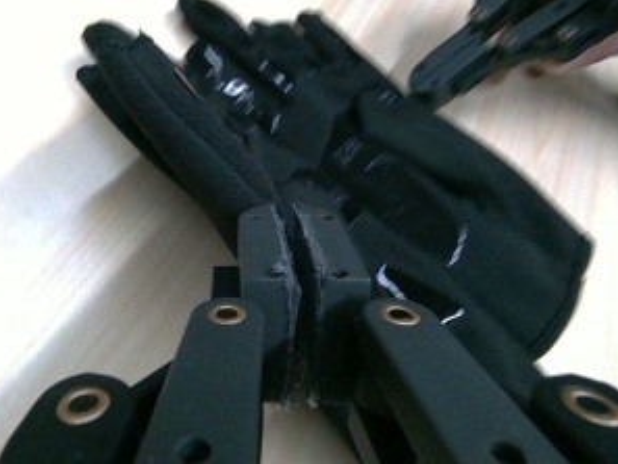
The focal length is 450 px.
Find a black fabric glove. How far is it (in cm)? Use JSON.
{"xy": [273, 123], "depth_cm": 19.9}
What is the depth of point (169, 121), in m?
0.128
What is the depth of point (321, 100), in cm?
20.8
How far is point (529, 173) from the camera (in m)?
0.242
